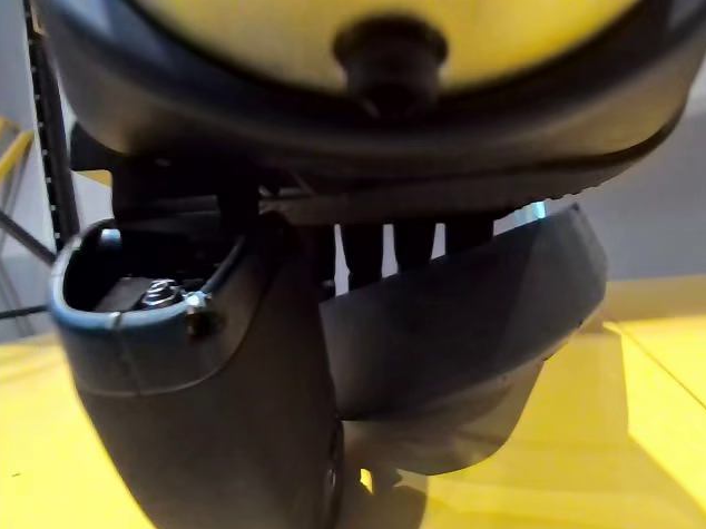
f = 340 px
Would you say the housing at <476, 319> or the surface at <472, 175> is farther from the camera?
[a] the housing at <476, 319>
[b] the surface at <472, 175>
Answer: [a] the housing at <476, 319>
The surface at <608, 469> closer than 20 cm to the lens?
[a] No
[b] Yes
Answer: [b] Yes
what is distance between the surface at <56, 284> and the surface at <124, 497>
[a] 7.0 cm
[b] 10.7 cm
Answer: [b] 10.7 cm
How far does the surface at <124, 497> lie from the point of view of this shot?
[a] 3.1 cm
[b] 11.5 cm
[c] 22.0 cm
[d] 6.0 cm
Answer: [b] 11.5 cm
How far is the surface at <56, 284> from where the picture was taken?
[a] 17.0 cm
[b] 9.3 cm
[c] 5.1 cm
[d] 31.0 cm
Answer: [c] 5.1 cm
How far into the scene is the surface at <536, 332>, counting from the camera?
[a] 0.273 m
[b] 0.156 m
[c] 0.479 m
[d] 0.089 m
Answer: [d] 0.089 m
